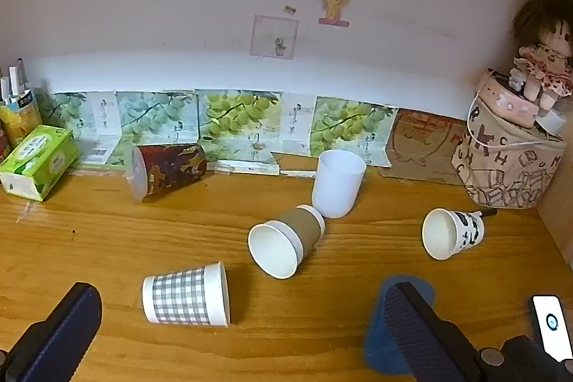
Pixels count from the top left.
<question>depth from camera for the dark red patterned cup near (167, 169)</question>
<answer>About 484 millimeters.</answer>
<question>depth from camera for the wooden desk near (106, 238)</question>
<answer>About 448 millimeters.</answer>
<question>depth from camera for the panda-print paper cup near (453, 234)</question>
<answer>About 396 millimeters.</answer>
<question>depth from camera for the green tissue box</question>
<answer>About 474 millimeters.</answer>
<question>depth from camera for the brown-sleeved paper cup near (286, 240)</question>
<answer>About 379 millimeters.</answer>
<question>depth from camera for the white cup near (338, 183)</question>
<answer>About 447 millimeters.</answer>
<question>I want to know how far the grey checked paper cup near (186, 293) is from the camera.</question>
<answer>About 325 millimeters.</answer>
